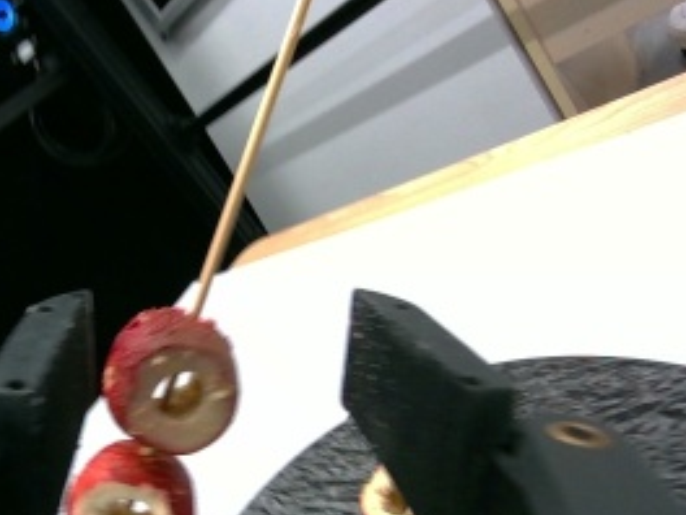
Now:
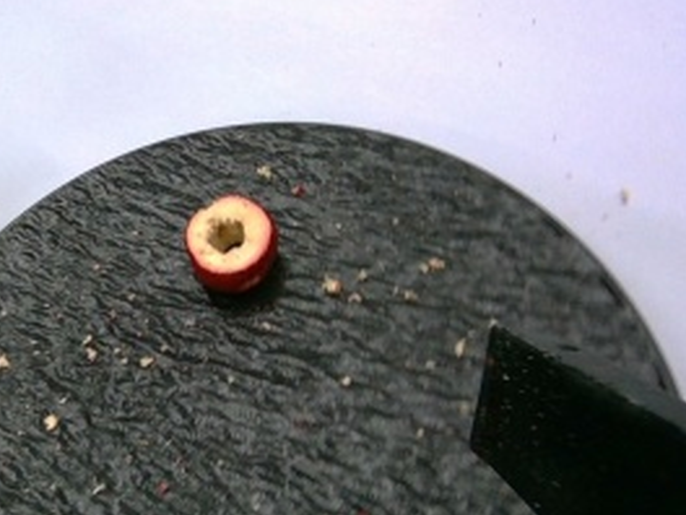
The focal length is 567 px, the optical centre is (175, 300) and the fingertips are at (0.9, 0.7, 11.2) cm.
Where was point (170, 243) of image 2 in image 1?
out of view
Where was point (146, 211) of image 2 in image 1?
[320, 508]
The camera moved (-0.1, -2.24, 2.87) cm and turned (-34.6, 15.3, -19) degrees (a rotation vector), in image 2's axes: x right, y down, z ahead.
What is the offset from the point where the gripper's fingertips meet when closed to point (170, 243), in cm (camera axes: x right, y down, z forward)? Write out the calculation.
Same point in image 1: out of view, so can't triangulate
Depth by eye ≈ 19.9 cm
Right of the camera = (x − centre x) × depth ÷ focal length = (170 − 175) × 19.9 ÷ 567 = -0.2 cm
Down from the camera = (y − centre y) × depth ÷ focal length = (243 − 300) × 19.9 ÷ 567 = -2.0 cm
From the fingertips = (right, down, depth) − fingertips = (-0.2, -2.0, 19.9) − (0.9, 0.7, 11.2) = (-1.1, -2.7, 8.7) cm
Is that point where the fingertips would close? no
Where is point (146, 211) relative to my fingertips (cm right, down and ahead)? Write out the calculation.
Same point in image 1: (320, 508)
Lens distortion: small
Without the rotation = (320, 508) rotated by (34.6, -15.3, 19) degrees = (147, 166)
Disparity in y = 166 − 211 = -45 px
Pixels from centre = 166 − 300 = -134 px
Depth = (focal length × move down − pixels from centre × move ahead) ÷ disparity = (567 × (-2.24) − (-134) × 2.87) ÷ (-45) = (-1270.08 − (-384.58)) ÷ (-45) = -885.5 ÷ (-45) = 19.7 cm
Right of the camera = (x − centre x) × depth ÷ focal length = (146 − 175) × 19.7 ÷ 567 = -1.0 cm
Down from the camera = (y − centre y) × depth ÷ focal length = (211 − 300) × 19.7 ÷ 567 = -3.1 cm
From the fingertips = (right, down, depth) − fingertips = (-1.0, -3.1, 19.7) − (0.9, 0.7, 11.2) = (-1.9, -3.8, 8.5) cm
Is that point where the fingertips would close? no
